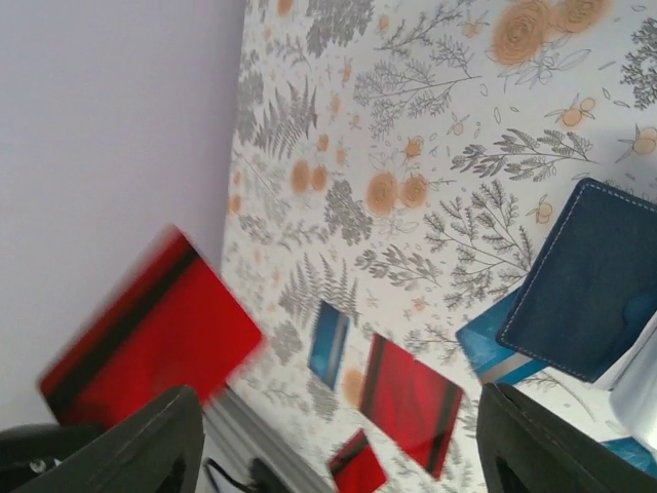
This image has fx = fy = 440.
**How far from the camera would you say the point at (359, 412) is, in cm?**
The depth is 43.6 cm.

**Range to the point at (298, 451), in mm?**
523 mm, roughly.

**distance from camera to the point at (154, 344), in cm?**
Close to 15.1 cm.

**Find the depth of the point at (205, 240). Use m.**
Looks like 0.722 m.

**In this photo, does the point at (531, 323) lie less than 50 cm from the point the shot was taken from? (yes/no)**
Yes.

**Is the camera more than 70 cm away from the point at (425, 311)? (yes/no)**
No.

